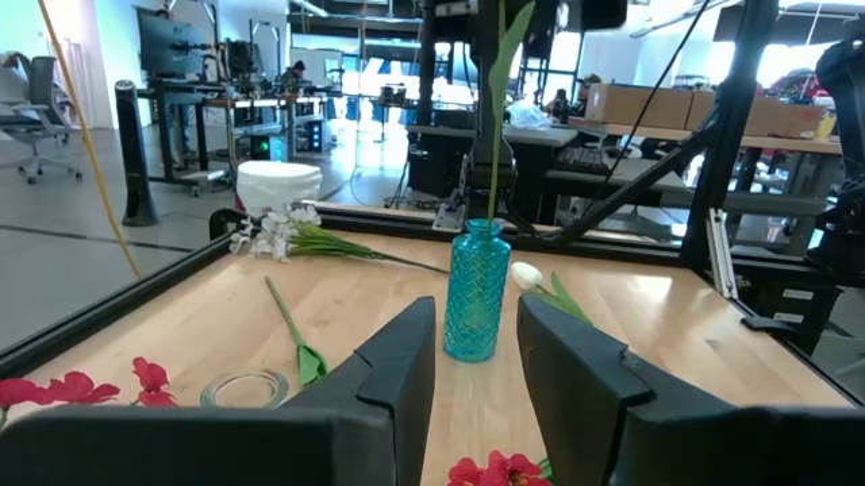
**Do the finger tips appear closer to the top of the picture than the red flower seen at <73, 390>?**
Yes.

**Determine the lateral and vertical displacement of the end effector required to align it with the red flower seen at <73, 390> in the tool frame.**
To center the red flower seen at <73, 390> on the tool axis, the gripper moves 212 mm to the left and 102 mm down.

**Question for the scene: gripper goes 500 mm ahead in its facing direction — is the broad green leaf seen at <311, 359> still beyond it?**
no

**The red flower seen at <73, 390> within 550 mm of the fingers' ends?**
yes

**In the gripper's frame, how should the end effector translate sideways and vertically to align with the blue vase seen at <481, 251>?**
The sideways and vertical offset from the gripper's axis to the blue vase seen at <481, 251> is 30 mm to the right and 82 mm down.

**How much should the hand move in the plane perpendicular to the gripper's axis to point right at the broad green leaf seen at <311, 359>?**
The offset is 119 mm to the left and 166 mm down.

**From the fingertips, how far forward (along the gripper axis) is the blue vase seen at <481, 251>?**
270 mm along the approach axis.

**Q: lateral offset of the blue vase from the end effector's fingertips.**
30 mm to the right, approximately.

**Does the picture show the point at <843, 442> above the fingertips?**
No.

